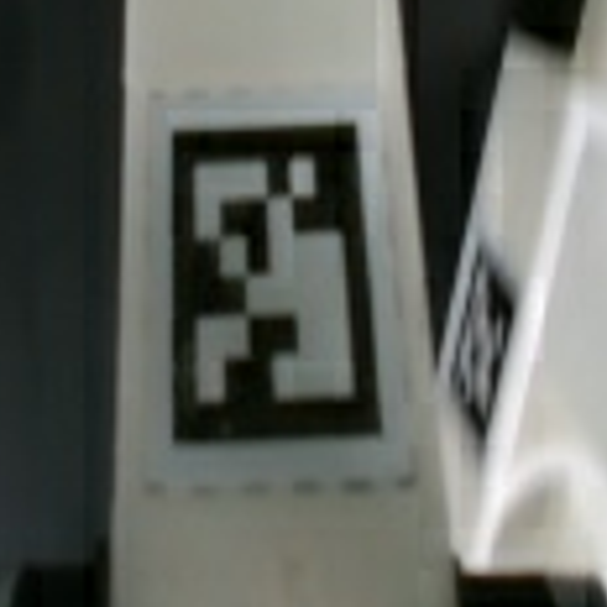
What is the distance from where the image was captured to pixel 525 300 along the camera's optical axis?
0.521 feet

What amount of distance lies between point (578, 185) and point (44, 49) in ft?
0.377

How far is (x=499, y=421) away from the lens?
0.163 metres

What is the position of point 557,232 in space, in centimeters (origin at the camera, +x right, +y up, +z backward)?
(4.6, 0.7, -15.6)

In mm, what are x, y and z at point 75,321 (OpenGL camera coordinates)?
(-49, -2, -177)

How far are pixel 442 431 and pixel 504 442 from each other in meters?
0.022

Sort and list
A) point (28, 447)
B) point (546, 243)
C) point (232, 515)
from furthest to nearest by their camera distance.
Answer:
point (28, 447) → point (546, 243) → point (232, 515)

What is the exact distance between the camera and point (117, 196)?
0.172 metres

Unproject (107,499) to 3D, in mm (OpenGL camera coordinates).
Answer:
(-44, -25, -186)

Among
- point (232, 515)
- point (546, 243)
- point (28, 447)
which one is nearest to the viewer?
point (232, 515)

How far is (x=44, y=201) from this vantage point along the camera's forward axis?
17.0 cm

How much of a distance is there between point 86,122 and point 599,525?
4.43 inches

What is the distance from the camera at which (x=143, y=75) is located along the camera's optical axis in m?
0.079

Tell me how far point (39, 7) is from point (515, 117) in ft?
0.319

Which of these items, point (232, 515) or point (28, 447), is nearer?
point (232, 515)

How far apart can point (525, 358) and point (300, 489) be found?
9.9cm

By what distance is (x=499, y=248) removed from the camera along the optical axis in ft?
0.556

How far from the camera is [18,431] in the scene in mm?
180

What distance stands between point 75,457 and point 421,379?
0.411ft

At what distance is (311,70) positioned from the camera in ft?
0.263

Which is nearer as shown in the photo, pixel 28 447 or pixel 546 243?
pixel 546 243

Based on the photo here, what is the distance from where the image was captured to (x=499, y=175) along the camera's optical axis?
0.173 metres
